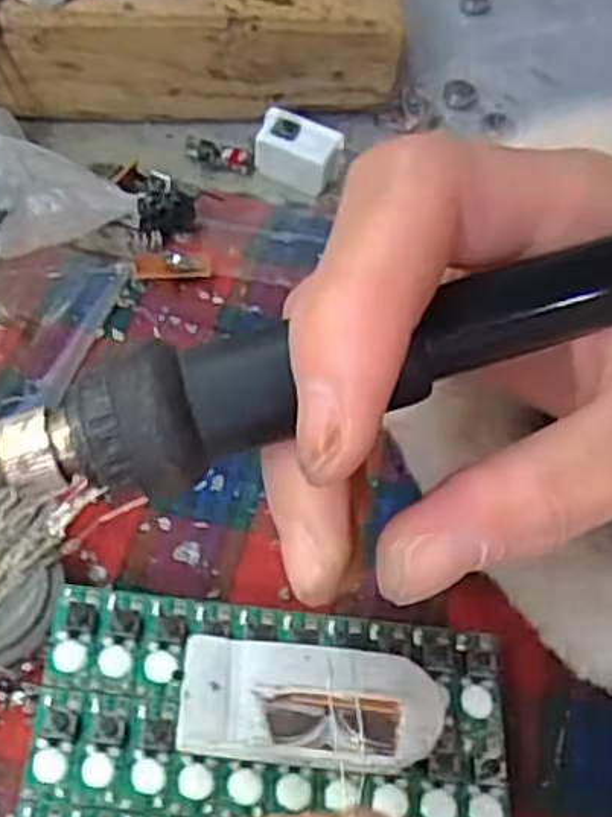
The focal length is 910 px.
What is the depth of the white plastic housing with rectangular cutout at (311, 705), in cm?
17.9
